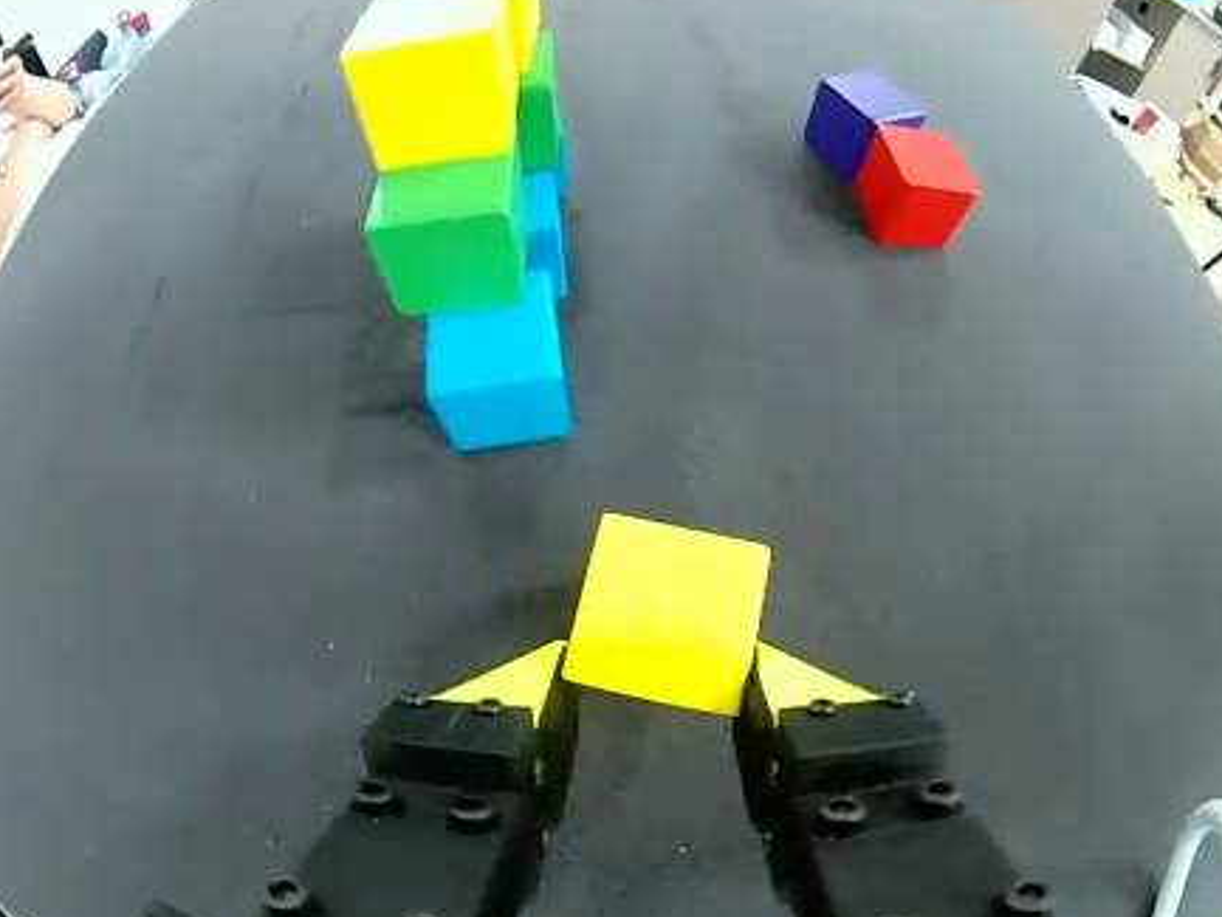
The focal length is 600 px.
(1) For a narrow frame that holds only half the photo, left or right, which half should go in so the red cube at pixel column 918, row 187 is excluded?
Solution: left
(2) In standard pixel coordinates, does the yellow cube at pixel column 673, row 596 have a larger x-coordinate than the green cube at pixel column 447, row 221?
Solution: yes
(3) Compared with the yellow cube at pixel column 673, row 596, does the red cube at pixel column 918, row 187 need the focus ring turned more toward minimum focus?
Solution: no
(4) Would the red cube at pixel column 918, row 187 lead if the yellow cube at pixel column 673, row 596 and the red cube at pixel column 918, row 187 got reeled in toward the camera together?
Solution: no
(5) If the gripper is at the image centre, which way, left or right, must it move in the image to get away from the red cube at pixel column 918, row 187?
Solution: left
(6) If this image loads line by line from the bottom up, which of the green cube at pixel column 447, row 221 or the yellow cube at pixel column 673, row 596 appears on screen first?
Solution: the yellow cube
